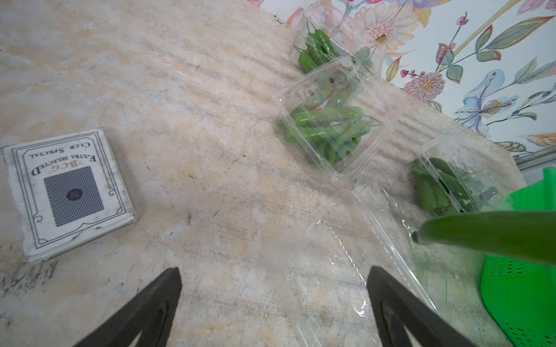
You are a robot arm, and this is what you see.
- the green basket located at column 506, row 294 from gripper fingertips (metres): 0.39
